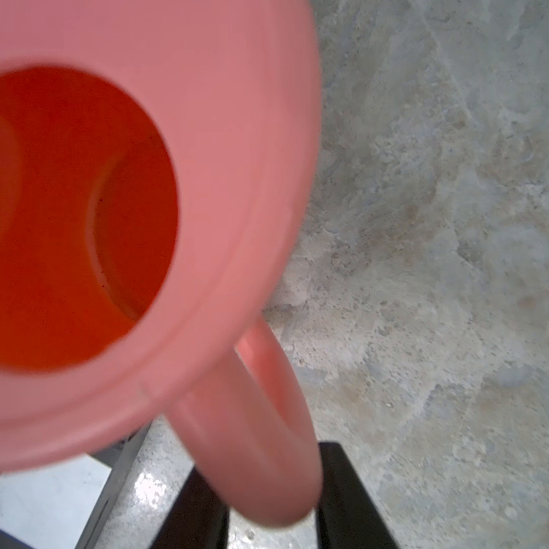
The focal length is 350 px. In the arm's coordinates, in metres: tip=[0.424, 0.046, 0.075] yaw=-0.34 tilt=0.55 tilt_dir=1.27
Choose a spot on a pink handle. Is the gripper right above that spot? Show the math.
Pink handle: pixel (251, 473)
Where the gripper would land: (275, 393)
Gap right in the picture ≈ -0.002 m
Gap up in the picture ≈ 0.015 m (as if seen from straight overhead; perspective puts the point's pixel below the landing spot)
Picture right, in the arm's axes = (cos(yaw), sin(yaw)) = (cos(-0.34), sin(-0.34)) = (0.943, -0.333)
Picture up, in the arm's axes = (-sin(yaw), cos(yaw)) = (0.333, 0.943)
Move = gap right · picture right + gap up · picture up = -0.002 · (0.943, -0.333) + 0.015 · (0.333, 0.943) = (0.003, 0.015) m
Target = tip + move = (0.424, 0.046) + (0.003, 0.015) = (0.427, 0.061) m
Distance to move = √(0.003² + 0.015²) = 0.015 m
Lined up (within 0.02 m)? 0.015 < 0.02, so yes
